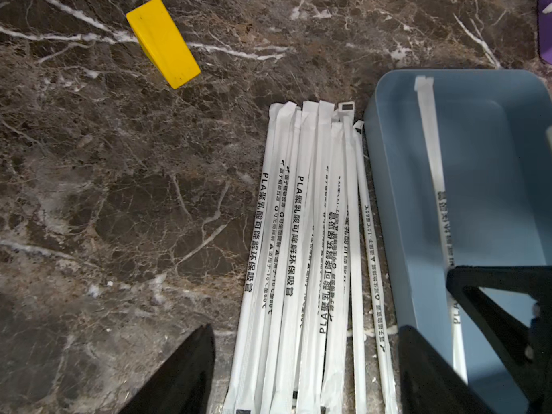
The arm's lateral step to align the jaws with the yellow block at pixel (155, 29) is 0.112 m left.
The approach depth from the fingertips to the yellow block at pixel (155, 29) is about 0.177 m.
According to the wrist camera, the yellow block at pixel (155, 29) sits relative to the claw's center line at 0.095 m up.
